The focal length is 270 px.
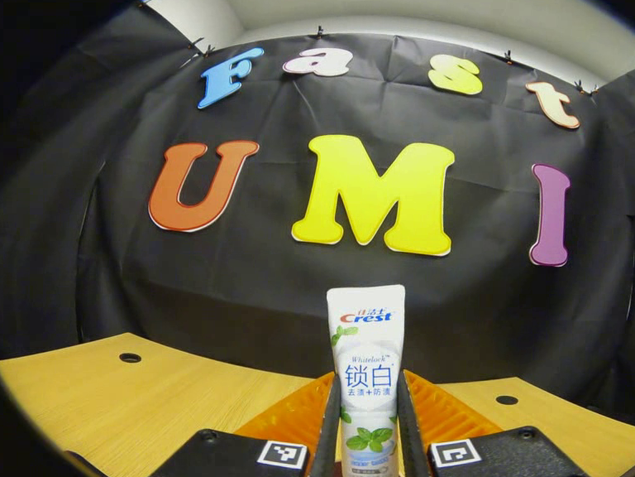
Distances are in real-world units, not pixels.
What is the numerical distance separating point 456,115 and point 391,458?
0.78 m

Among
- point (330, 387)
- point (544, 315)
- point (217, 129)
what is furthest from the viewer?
point (217, 129)

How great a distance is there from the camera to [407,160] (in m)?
0.56

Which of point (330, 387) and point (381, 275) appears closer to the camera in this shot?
point (330, 387)

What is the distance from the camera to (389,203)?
0.55 m

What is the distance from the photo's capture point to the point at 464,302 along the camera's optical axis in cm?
49.7

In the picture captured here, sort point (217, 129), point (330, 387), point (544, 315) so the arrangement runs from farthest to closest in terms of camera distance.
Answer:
point (217, 129) > point (544, 315) > point (330, 387)

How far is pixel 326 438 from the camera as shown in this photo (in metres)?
0.07

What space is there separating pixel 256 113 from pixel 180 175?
27.2cm

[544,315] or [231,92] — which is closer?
[544,315]

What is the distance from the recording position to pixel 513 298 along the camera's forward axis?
18.92 inches

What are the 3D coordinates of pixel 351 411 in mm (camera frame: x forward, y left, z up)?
(102, -12, -94)

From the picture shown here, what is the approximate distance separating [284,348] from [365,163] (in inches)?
19.46

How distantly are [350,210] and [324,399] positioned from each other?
48.7cm

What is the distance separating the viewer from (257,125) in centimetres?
63.8

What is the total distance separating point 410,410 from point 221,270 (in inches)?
21.19

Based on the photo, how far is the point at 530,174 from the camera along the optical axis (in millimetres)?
515

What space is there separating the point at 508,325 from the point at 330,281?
444mm

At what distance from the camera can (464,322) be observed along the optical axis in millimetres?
492

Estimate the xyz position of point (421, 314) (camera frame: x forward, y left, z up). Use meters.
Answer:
(0.503, -0.215, -0.180)

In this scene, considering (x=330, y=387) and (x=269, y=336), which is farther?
(x=269, y=336)

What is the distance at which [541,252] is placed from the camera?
0.47 meters

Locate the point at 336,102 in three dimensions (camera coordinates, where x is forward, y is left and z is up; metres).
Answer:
(0.621, -0.029, 0.413)
